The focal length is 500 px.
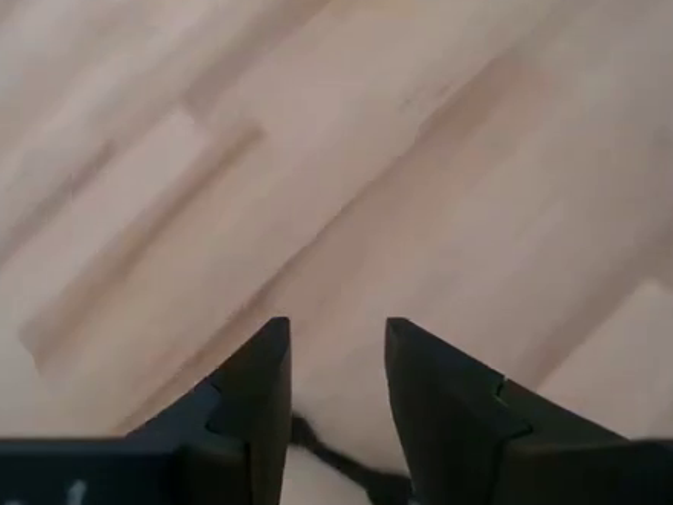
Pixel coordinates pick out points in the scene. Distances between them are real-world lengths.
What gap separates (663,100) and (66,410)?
0.381m

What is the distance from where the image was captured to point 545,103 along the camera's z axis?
0.956 ft

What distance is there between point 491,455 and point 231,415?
0.033 m

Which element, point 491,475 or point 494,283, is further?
point 494,283

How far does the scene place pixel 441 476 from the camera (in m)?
0.078

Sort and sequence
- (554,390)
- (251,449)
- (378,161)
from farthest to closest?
(378,161), (554,390), (251,449)

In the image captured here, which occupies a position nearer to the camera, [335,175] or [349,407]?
[349,407]

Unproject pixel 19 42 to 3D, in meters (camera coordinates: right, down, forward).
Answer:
(-0.237, -0.157, 0.350)

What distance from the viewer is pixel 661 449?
0.128 feet

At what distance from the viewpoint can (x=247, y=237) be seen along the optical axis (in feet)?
0.959

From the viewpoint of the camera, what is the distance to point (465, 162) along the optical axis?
28.8cm

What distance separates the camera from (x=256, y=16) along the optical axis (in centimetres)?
33.0

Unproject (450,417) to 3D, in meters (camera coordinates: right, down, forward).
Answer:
(0.017, 0.024, 0.074)

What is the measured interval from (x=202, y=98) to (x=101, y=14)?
11.3 cm

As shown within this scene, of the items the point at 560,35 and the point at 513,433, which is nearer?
the point at 513,433

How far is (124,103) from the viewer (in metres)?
0.325

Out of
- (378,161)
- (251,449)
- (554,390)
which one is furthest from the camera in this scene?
(378,161)

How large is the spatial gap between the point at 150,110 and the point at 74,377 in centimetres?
17.7

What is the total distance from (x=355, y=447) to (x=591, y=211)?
176 millimetres

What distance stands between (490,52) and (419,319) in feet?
0.540

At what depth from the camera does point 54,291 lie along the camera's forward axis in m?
0.298

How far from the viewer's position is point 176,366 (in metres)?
0.278

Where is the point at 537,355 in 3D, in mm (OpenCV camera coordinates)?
(102, 53, 260)
